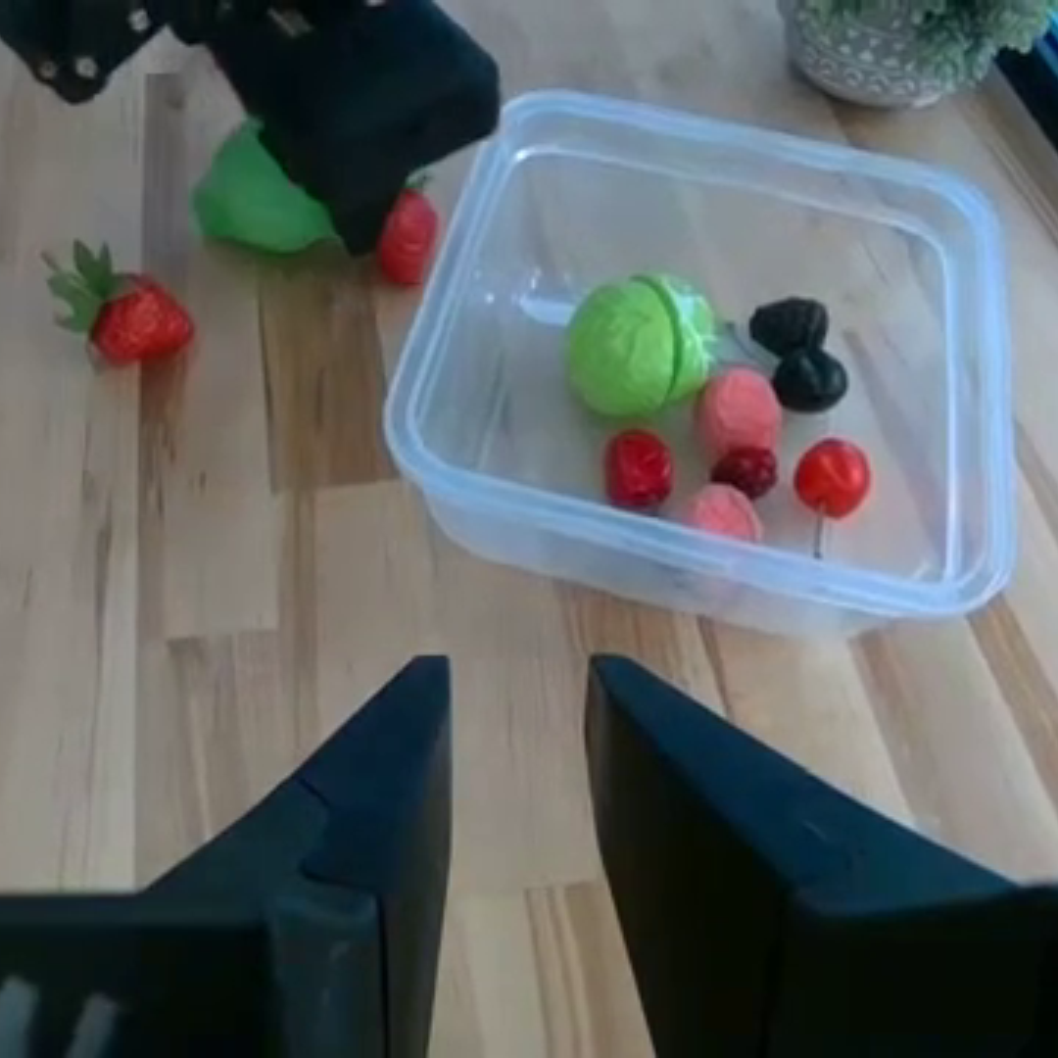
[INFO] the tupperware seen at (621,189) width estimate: 7 inches
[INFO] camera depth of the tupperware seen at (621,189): 14 inches
